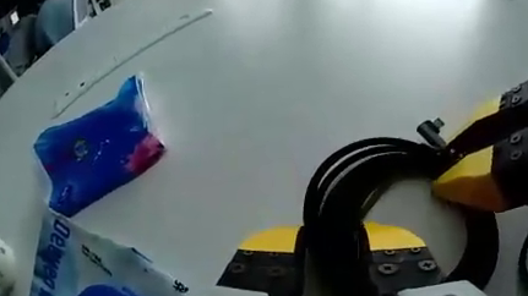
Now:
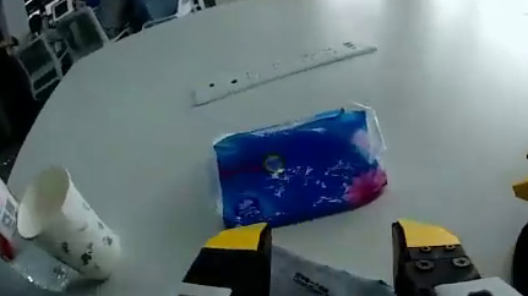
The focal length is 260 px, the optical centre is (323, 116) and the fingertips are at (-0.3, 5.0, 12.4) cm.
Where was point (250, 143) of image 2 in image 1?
[61, 134]
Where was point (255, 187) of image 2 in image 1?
[71, 174]
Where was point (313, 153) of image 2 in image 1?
[107, 129]
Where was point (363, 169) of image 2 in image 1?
[142, 135]
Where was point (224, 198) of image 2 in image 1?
[53, 190]
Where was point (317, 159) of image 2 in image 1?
[111, 134]
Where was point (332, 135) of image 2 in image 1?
[119, 107]
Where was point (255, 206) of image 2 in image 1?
[69, 191]
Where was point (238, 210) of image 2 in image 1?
[59, 199]
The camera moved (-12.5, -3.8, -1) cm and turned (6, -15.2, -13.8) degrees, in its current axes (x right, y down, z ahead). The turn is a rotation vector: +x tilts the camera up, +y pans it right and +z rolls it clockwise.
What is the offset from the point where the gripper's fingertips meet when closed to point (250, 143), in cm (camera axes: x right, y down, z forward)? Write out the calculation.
Same point in image 1: (61, 134)
Lens distortion: too large to triangulate
Depth by eye: about 19.4 cm
Right of the camera: about -5.6 cm
Down from the camera: about 2.1 cm
From the fingertips = (right, down, depth) - fingertips = (-5.6, 2.1, 19.4) - (-0.3, 5.0, 12.4) = (-5.3, -2.9, 7.0) cm
Between the fingers? no
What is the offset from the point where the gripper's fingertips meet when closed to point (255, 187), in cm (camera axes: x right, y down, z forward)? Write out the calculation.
Same point in image 1: (71, 174)
Lens distortion: too large to triangulate
Depth by eye: about 19.2 cm
Right of the camera: about -5.3 cm
Down from the camera: about 5.6 cm
From the fingertips = (right, down, depth) - fingertips = (-5.3, 5.6, 19.2) - (-0.3, 5.0, 12.4) = (-5.0, 0.6, 6.8) cm
Between the fingers? no
